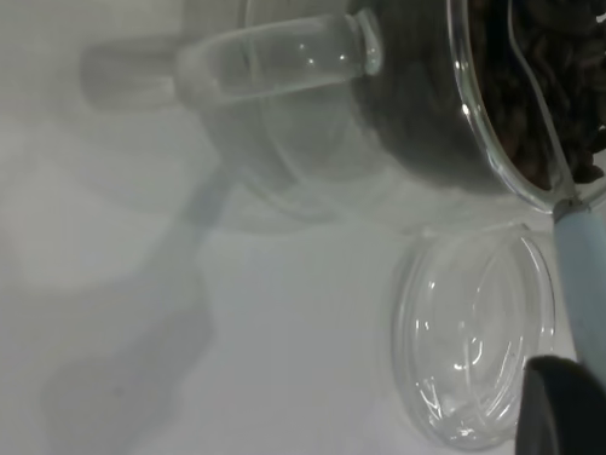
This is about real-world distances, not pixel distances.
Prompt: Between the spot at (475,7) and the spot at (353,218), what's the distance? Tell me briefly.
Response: Approximately 0.092 metres.

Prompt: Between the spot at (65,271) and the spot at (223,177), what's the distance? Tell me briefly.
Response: Approximately 0.050 metres.

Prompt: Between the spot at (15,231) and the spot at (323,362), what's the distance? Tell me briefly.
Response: Approximately 0.102 metres.

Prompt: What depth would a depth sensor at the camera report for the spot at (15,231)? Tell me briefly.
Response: Roughly 0.169 metres.

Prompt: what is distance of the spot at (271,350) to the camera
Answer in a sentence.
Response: The spot at (271,350) sits about 0.217 metres away.

